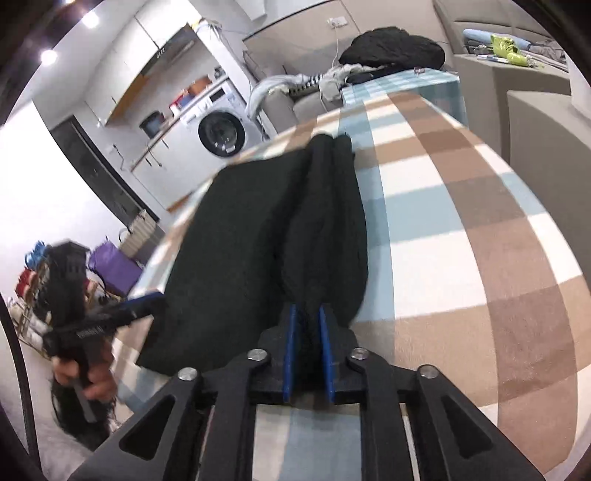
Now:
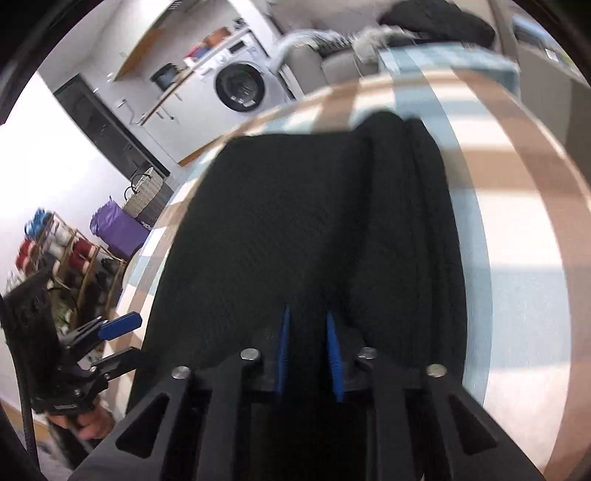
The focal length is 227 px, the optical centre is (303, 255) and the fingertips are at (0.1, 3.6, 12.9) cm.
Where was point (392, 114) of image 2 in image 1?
[325, 135]
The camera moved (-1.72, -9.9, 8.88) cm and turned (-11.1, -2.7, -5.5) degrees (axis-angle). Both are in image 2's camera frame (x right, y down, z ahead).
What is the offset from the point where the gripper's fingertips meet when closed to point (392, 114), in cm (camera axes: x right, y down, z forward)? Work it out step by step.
Same point in image 1: (325, 135)
Lens distortion: too large to triangulate
Depth ≈ 18.9 cm
Right of the camera ≈ 9.1 cm
Down from the camera ≈ -14.6 cm
Offset = (right, down, depth) - fingertips = (9.1, -14.6, 18.9) - (0.1, 3.6, 12.9) = (9.0, -18.2, 6.0) cm
Would closing now pinch that exact spot? no
